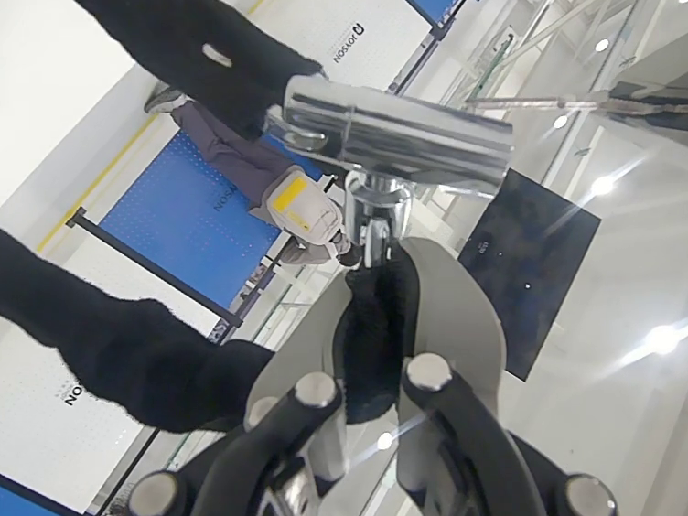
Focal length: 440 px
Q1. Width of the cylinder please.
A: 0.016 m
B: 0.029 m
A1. A

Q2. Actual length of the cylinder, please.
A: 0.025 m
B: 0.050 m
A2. B

